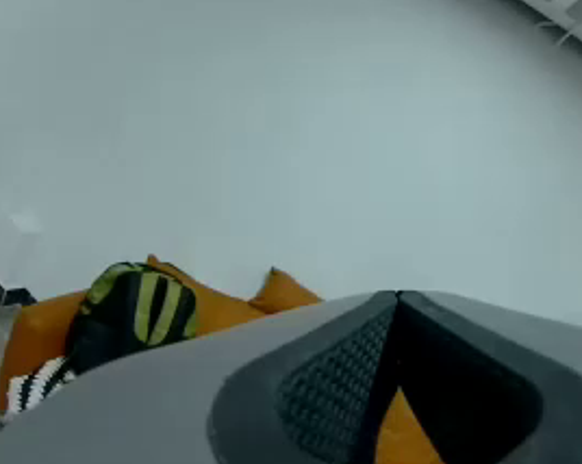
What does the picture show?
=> Behind a dark gripper and a grey surface, a black and green bag rests among orange cushions by a pale wall.
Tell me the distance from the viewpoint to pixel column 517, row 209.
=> 1.37 m
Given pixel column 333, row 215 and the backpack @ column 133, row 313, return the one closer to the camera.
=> the backpack @ column 133, row 313
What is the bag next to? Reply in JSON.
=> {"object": "bag", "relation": "next to", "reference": "orange cushions"}
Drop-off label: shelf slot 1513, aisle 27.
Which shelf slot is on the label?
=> The label gives shelf slot 1513.
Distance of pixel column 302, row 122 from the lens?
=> 1.47 m
